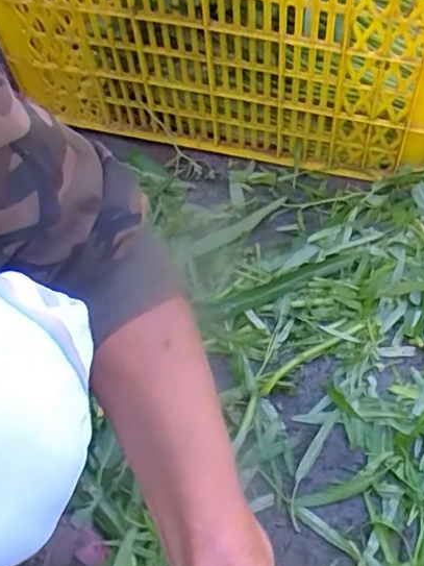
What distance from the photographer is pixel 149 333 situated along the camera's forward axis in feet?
1.056

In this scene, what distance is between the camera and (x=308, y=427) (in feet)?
1.936

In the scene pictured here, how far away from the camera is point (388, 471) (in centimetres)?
54.9

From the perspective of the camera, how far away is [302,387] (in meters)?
0.612

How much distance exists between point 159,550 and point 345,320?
0.293 meters

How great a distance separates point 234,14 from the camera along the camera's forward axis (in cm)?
63.6

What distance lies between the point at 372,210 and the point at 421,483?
1.094 feet

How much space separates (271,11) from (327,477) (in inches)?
18.65

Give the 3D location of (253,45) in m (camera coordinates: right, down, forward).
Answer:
(0.048, -0.263, 0.661)

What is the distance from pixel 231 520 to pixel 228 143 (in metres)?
0.601

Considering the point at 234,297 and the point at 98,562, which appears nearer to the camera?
the point at 98,562

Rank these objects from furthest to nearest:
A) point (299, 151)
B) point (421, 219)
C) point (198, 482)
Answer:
point (299, 151)
point (421, 219)
point (198, 482)

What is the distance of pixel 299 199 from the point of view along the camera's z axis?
2.462 feet

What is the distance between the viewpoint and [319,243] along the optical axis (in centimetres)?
69.1

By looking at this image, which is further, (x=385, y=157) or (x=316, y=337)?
(x=385, y=157)

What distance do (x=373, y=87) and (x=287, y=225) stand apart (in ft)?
0.620

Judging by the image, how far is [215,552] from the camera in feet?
0.856

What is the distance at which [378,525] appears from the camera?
20.77 inches

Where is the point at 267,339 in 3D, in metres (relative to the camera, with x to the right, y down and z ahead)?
(0.061, 0.060, 0.639)

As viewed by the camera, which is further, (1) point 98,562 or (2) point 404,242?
(2) point 404,242

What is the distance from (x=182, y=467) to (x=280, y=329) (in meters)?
0.372

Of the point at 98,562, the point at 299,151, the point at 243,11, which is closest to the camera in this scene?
the point at 98,562

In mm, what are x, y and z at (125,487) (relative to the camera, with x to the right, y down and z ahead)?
(-76, 185, 557)
